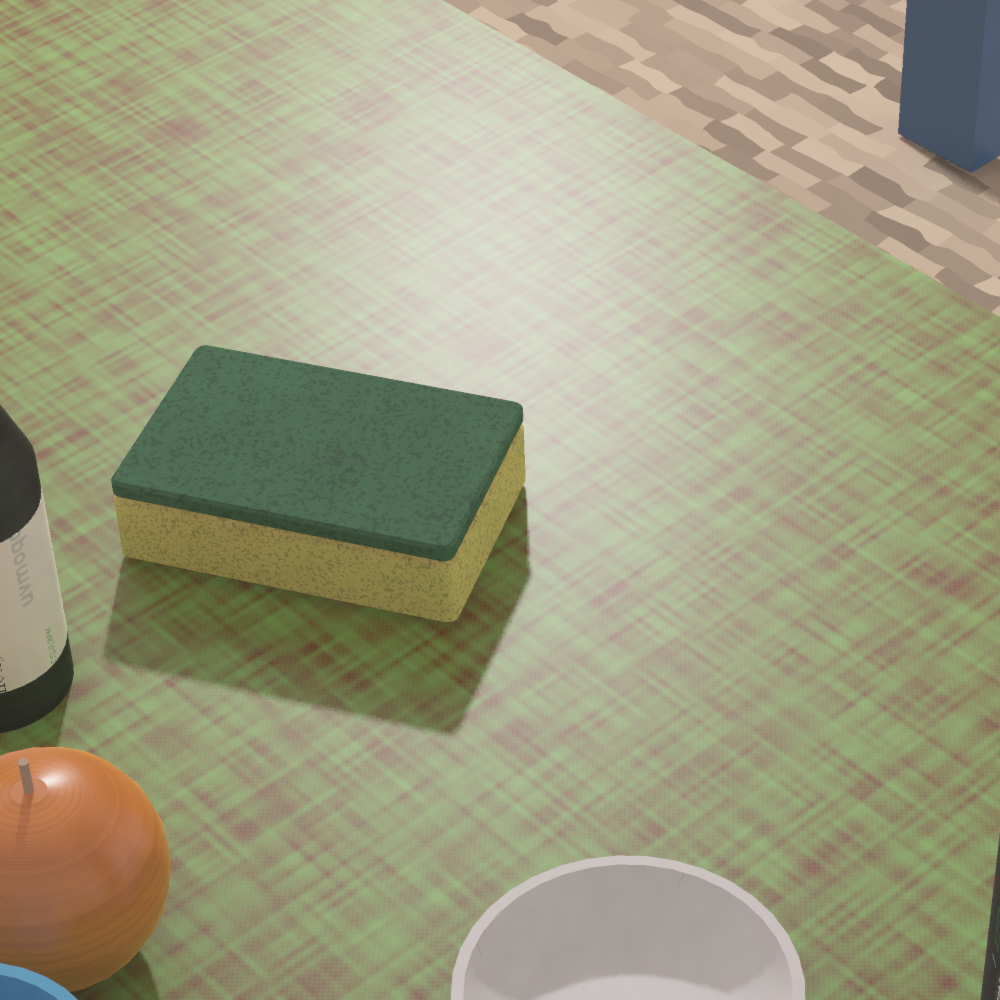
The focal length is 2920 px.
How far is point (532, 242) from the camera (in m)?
0.963
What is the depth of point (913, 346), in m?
0.914
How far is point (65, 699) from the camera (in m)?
0.809
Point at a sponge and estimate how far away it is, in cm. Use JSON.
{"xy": [322, 482], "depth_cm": 82.8}
